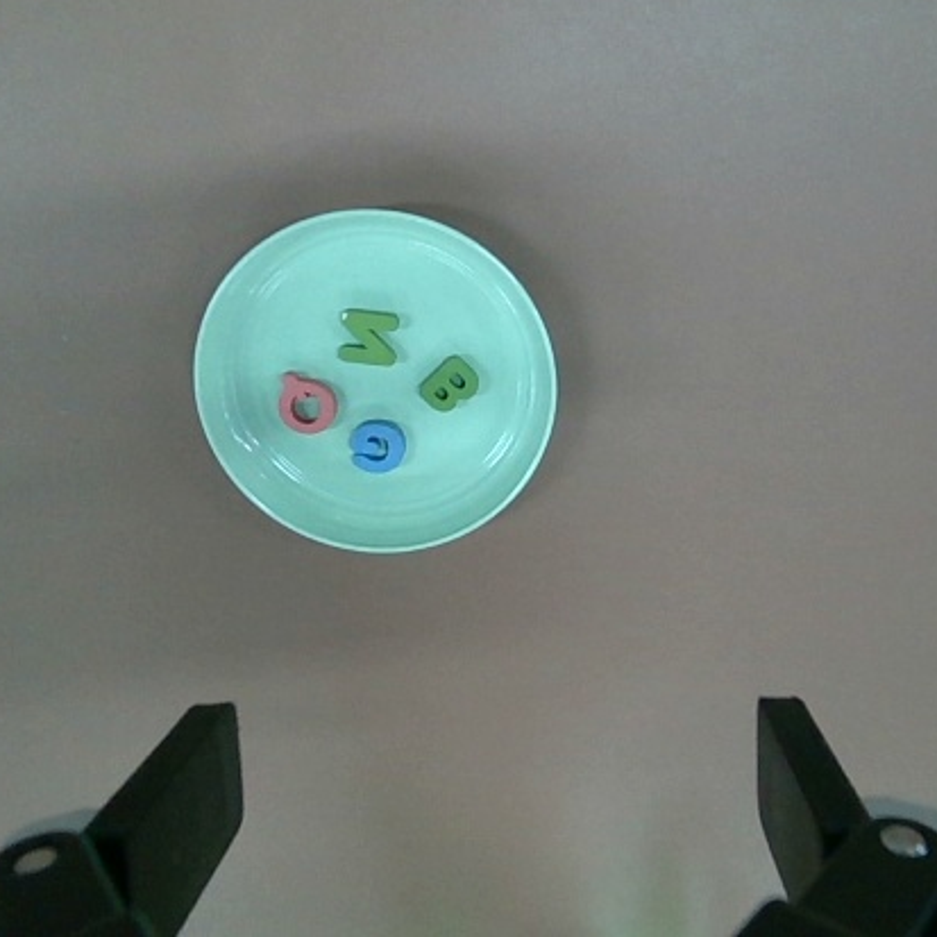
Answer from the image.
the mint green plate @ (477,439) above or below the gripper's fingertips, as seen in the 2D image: Above.
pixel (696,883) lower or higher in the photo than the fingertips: Lower.
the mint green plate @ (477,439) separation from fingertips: 356 mm.
